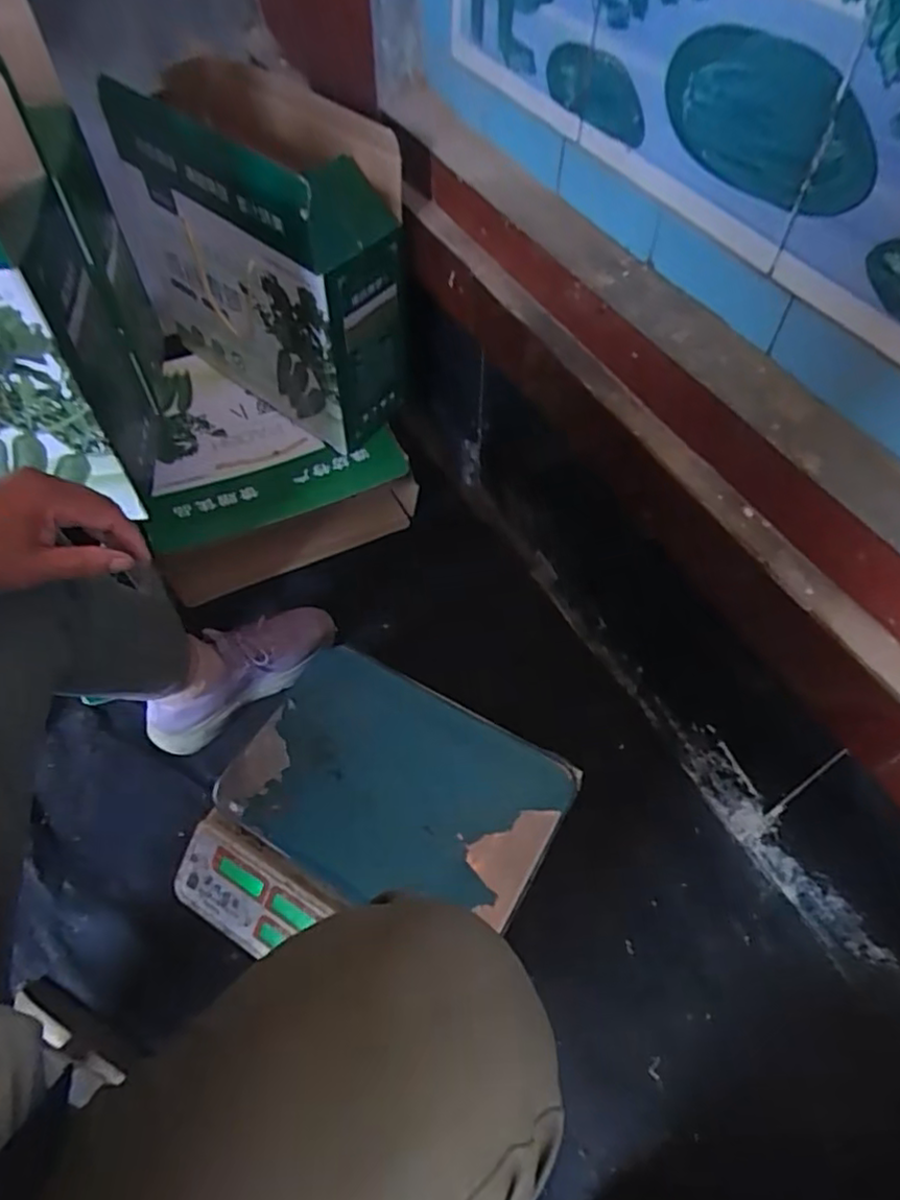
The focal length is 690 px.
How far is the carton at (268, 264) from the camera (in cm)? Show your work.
Edges: (101, 77), (354, 450)
True span ≈ 54.5 cm
Span in pixels = √((354 - 101)² + (450 - 77)²) = 451 px
Distance = focal length × true span / span in pixels = 690 × 54.5 / 451 = 83.4 cm
